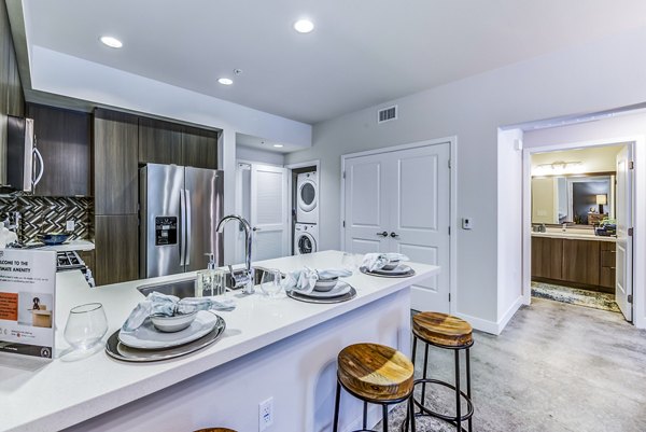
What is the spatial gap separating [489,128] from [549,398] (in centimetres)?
237

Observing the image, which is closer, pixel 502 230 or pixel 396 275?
pixel 396 275

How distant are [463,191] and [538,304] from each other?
2.16 metres

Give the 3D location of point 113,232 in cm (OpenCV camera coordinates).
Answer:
(-214, 16, 300)

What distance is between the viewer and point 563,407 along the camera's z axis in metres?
1.94

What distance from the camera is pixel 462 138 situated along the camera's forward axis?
3207 mm

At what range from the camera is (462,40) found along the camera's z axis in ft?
7.98

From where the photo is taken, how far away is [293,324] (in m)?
1.10

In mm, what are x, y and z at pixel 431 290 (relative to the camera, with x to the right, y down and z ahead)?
(1283, 881, 3488)

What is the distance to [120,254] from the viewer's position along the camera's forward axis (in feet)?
9.97

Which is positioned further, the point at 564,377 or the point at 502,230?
the point at 502,230

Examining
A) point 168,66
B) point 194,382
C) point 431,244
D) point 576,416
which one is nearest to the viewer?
point 194,382

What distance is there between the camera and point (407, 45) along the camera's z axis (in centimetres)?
250

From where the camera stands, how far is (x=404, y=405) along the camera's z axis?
6.49 ft

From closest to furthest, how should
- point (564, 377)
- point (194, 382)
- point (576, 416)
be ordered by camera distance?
point (194, 382)
point (576, 416)
point (564, 377)

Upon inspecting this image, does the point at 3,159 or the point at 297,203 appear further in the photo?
the point at 297,203

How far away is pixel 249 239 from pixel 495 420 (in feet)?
6.17

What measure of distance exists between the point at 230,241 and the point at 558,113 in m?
3.86

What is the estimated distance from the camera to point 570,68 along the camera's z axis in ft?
8.41

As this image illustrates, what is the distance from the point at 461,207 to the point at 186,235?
3017 millimetres

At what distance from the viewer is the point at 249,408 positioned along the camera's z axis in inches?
46.6

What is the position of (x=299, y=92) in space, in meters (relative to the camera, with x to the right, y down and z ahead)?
(-0.28, -1.47, 3.50)

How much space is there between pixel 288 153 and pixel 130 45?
3.00m
